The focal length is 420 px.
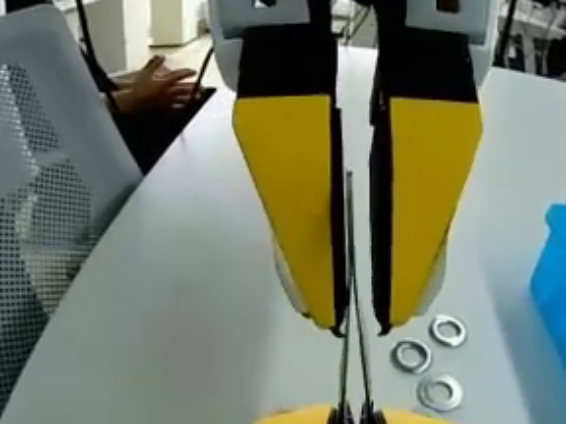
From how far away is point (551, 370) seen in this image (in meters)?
0.160

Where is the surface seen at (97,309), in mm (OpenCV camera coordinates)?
(-100, 50, 202)

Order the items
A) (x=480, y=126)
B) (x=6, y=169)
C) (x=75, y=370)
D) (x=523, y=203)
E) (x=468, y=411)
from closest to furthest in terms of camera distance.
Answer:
(x=480, y=126)
(x=468, y=411)
(x=75, y=370)
(x=6, y=169)
(x=523, y=203)

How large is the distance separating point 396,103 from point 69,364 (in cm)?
18.2

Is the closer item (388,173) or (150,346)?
(388,173)

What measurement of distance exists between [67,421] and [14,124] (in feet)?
0.585

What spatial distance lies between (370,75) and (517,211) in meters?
0.335

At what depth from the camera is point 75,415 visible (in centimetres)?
14.9

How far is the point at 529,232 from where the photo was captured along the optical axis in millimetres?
251

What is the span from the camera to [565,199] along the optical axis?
0.289 meters

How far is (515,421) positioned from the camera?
141mm

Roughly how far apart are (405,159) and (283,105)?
2.7 cm

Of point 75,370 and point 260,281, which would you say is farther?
point 260,281

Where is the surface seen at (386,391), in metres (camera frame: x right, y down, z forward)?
(0.042, 0.077, 0.162)

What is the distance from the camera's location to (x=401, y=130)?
0.262 ft

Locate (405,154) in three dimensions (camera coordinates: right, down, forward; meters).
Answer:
(0.024, -0.012, 0.079)

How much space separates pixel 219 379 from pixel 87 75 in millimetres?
232

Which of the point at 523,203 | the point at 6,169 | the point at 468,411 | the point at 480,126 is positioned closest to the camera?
the point at 480,126

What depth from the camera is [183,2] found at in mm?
3658

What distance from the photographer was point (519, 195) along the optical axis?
29.3 centimetres

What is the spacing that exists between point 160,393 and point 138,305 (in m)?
0.056

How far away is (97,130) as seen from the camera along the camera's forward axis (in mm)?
281
